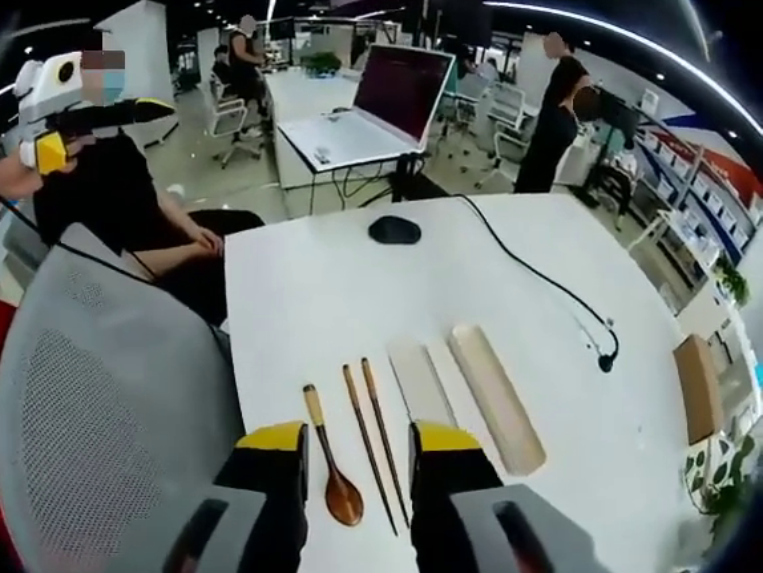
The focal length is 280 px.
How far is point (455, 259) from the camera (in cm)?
51.3
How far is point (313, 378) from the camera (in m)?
0.356
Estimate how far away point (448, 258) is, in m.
0.514
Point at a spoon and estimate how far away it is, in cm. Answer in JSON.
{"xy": [344, 503], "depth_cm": 25.1}
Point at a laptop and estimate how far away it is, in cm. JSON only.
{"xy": [386, 124], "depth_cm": 62.6}
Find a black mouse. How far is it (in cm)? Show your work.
Pixel: (388, 230)
Opposite edges: (368, 229), (420, 229)
Apparent size = 420 - 368 = 52 px
True size ≈ 10.3 cm
Distance = focal length * true size / apparent size = 280 * 10.3 / 52 = 55.5 cm
